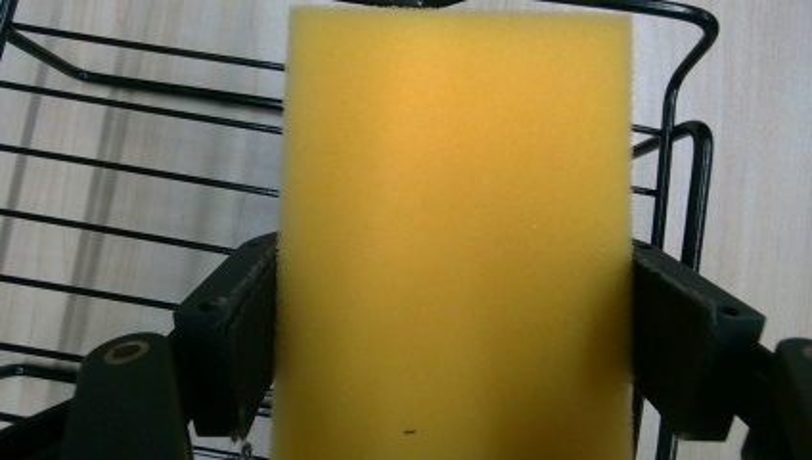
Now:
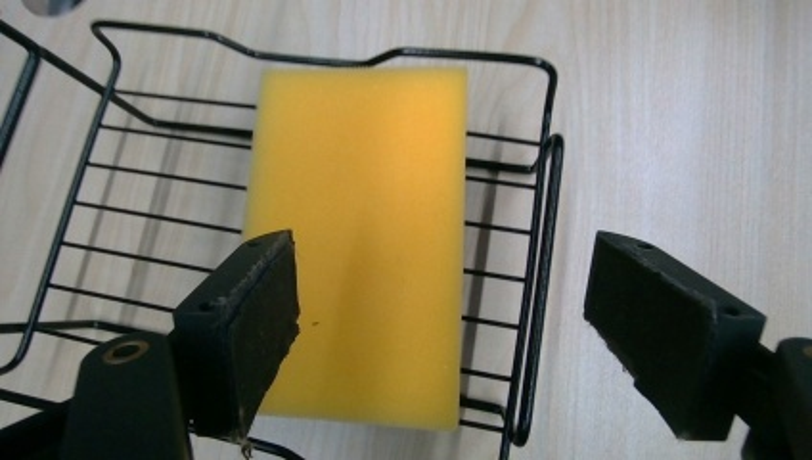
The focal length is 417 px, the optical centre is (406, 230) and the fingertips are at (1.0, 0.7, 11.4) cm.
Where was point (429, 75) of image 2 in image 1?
[568, 27]
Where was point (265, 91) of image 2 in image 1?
[294, 37]
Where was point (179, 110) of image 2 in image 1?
[120, 59]
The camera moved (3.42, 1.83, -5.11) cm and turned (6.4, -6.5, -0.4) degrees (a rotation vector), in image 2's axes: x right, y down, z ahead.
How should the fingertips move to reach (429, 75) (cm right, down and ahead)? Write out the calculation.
In image 1: (568, 27)
Lens distortion: small
Corrected for the turn = (568, 27) rotated by (-6.4, 6.5, 0.4) degrees = (617, 74)
Shift in x = 617 − 429 = 188 px
Pixels from centre = 617 − 406 = 211 px
Depth = (focal length × move right − pixels from centre × move ahead) ÷ shift = (417 × 3.42 − 211 × (-5.11)) ÷ 188 = (1426.14 − (-1078.21)) ÷ 188 = 2504.35 ÷ 188 = 13.3 cm
Right of the camera = (x − centre x) × depth ÷ focal length = (429 − 406) × 13.3 ÷ 417 = 0.7 cm
Down from the camera = (y − centre y) × depth ÷ focal length = (75 − 230) × 13.3 ÷ 417 = -4.9 cm
From the fingertips = (right, down, depth) − fingertips = (0.7, -4.9, 13.3) − (1.0, 0.7, 11.4) = (-0.3, -5.6, 1.9) cm
Between the fingers? no
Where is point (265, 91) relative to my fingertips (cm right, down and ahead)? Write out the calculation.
In image 1: (294, 37)
Lens distortion: small
Corrected for the turn = (294, 37) rotated by (-6.4, 6.5, 0.4) degrees = (348, 94)
Shift in x = 348 − 265 = 83 px
Pixels from centre = 348 − 406 = -58 px
Depth = (focal length × move right − pixels from centre × move ahead) ÷ shift = (417 × 3.42 − (-58) × (-5.11)) ÷ 83 = (1426.14 − 296.38) ÷ 83 = 1129.76 ÷ 83 = 13.6 cm
Right of the camera = (x − centre x) × depth ÷ focal length = (265 − 406) × 13.6 ÷ 417 = -4.6 cm
Down from the camera = (y − centre y) × depth ÷ focal length = (91 − 230) × 13.6 ÷ 417 = -4.5 cm
From the fingertips = (right, down, depth) − fingertips = (-4.6, -4.5, 13.6) − (1.0, 0.7, 11.4) = (-5.6, -5.2, 2.2) cm
Between the fingers? no
